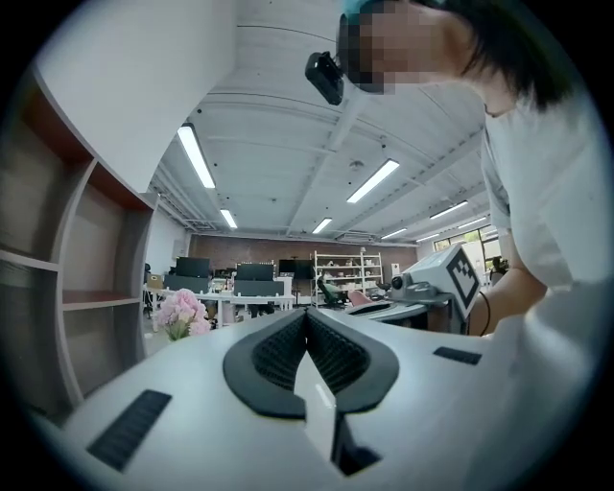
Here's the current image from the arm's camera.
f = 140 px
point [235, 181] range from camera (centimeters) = 256.5
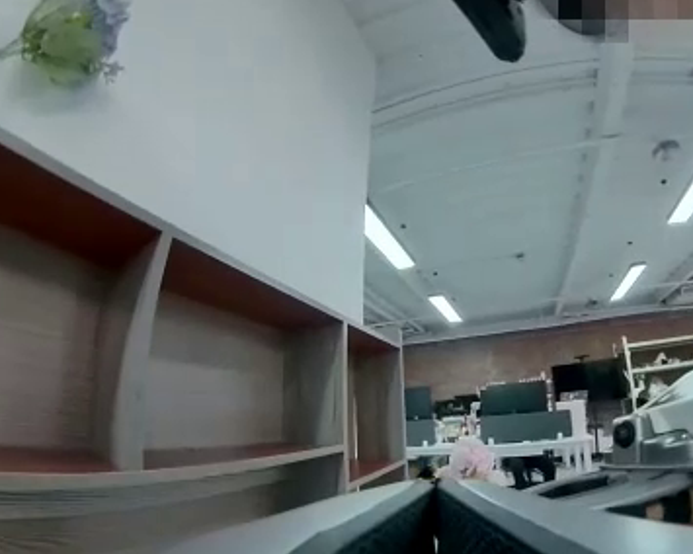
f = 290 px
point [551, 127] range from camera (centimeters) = 167.6
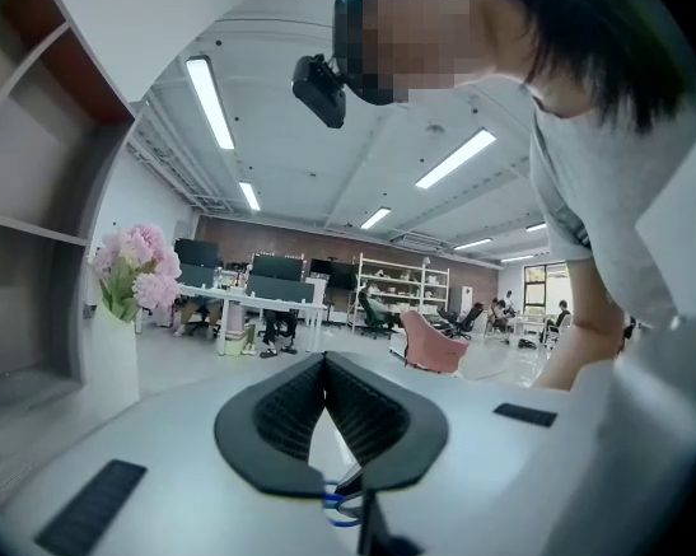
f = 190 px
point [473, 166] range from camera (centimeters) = 231.0
